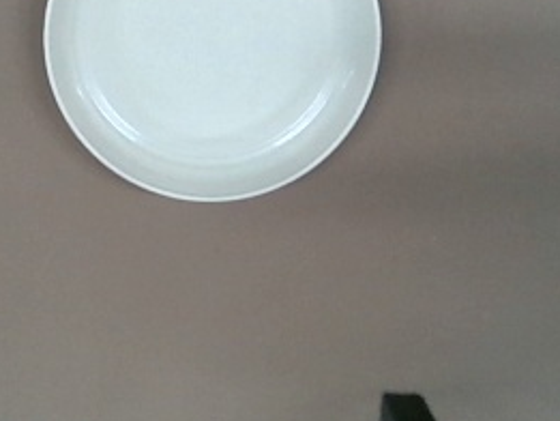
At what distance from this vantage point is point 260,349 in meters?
0.589

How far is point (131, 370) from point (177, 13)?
25.2cm

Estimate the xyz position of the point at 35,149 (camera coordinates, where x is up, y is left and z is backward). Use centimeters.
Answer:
(3.9, 15.6, -51.6)

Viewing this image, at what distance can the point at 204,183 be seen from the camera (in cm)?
52.2

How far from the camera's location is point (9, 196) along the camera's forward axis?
20.72 inches

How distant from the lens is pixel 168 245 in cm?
55.1

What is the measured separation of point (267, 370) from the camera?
59.7 centimetres

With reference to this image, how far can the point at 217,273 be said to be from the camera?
1.848 feet

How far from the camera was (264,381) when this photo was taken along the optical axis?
60.0 cm

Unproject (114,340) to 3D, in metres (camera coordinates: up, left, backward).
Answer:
(-0.088, 0.114, -0.575)

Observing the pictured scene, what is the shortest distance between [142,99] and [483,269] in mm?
256

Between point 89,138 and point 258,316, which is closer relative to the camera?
point 89,138

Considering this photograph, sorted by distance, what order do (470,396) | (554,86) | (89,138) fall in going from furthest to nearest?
(470,396), (554,86), (89,138)

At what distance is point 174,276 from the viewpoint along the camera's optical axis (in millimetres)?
560

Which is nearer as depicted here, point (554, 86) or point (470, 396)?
point (554, 86)

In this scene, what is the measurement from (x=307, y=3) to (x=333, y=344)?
0.238 m

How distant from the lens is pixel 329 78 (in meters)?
0.509

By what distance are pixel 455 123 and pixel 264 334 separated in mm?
191

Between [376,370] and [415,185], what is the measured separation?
13.9 centimetres

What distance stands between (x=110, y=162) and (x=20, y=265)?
104 mm

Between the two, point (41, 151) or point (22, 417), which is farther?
point (22, 417)

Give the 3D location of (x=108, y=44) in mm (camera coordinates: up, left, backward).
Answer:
(100, 104, -488)

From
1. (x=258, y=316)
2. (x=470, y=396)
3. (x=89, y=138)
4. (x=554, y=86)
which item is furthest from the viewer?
(x=470, y=396)
